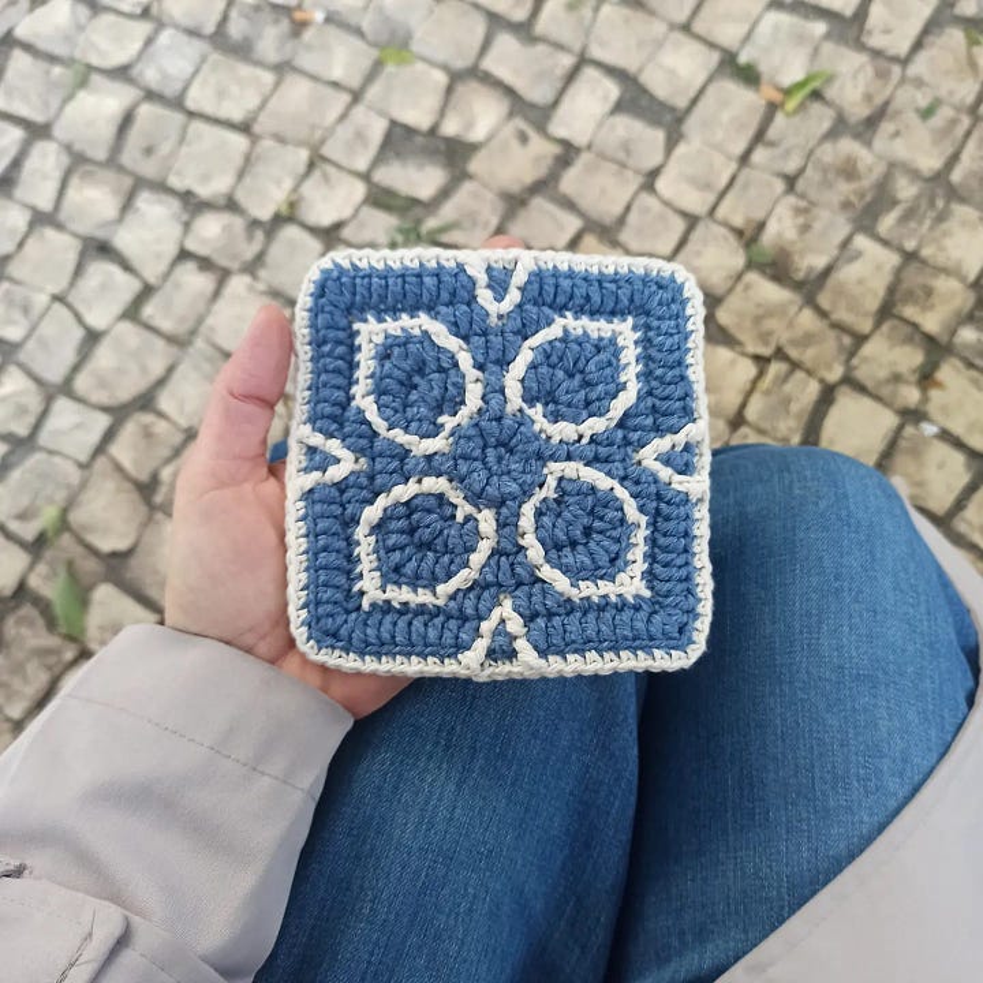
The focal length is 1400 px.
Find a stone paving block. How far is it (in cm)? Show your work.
Pixel: (123, 366)
Opposite edges: (78, 395), (163, 339)
Size in pixels = sqrt((163 - 78)**2 + (395 - 339)**2) = 102 px
Physical size ~ 9.0 cm
Distance from the camera = focal length * physical size / size in pixels = 1400 * 9.0 / 102 = 123.5 cm
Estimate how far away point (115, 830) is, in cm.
77.6
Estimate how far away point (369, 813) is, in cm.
86.6
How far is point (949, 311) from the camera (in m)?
1.23
